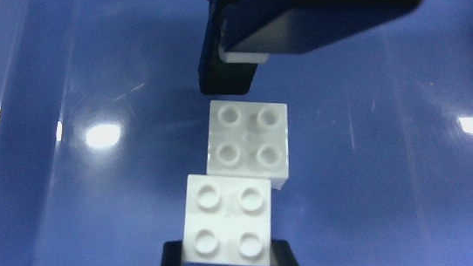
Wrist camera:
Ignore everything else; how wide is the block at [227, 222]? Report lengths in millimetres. 31 mm
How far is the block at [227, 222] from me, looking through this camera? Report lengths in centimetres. 15.0 cm
